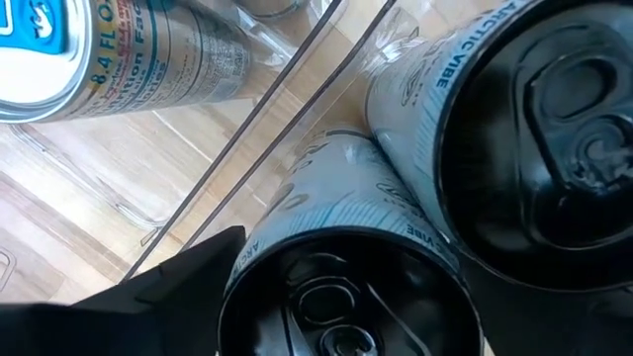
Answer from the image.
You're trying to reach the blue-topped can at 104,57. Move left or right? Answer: Going by the photo, left.
